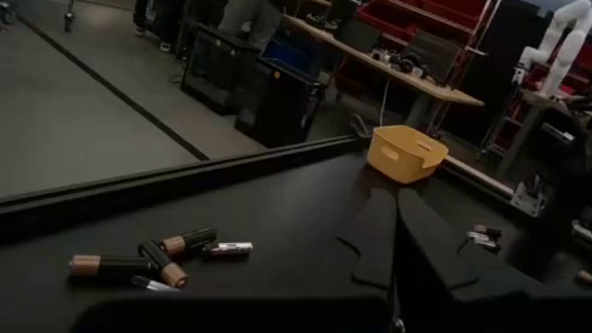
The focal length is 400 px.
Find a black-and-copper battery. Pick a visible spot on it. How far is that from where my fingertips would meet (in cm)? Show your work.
Where the fingertips would meet: at (386, 207), depth: about 11.0 cm
Black-and-copper battery: at (190, 242), depth: about 32.8 cm
Ahead = object depth - fingertip depth = 32.8 - 11.0 = 21.8 cm
Right of the fingertips: about -14.4 cm
Down from the fingertips: about 6.8 cm
Distance = sqrt(ahead^2 + right^2 + down^2) = sqrt(21.8^2 + (-14.4)^2 + 6.8^2) = 27.0 cm
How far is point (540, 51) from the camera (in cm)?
258.2
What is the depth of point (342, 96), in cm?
404.3
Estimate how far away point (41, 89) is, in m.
2.205
